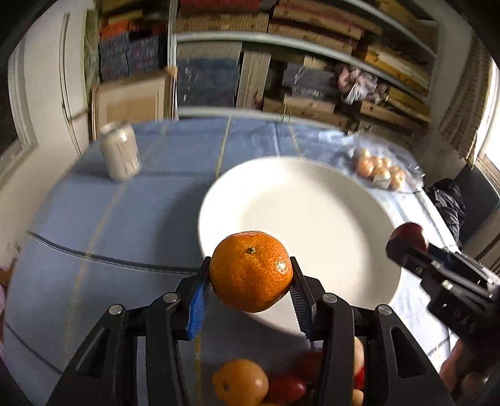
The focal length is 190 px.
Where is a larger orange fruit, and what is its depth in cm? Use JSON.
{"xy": [250, 265], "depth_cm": 8.9}
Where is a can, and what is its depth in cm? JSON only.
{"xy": [118, 146], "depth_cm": 23.0}
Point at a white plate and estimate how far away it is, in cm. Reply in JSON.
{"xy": [327, 221], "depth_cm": 25.2}
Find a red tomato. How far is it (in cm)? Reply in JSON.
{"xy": [306, 364], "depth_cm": 11.6}
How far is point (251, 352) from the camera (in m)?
0.140
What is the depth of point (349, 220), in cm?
25.7
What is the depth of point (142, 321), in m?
0.064
